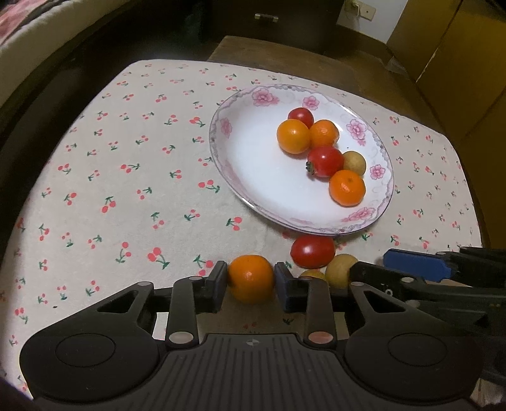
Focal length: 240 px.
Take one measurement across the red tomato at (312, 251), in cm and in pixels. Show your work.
Actual size ≈ 3.6 cm
Edge pixels: (290, 250), (335, 254)
Size in pixels = √((335 - 290)² + (254 - 250)²) = 45 px
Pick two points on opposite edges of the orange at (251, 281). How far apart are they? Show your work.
Actual size ≈ 3.2 cm
Edge pixels: (250, 255), (252, 304)
Size in pixels = √((252 - 250)² + (304 - 255)²) = 49 px
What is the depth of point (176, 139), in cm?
22.8
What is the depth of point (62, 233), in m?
0.163
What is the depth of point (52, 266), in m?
0.149
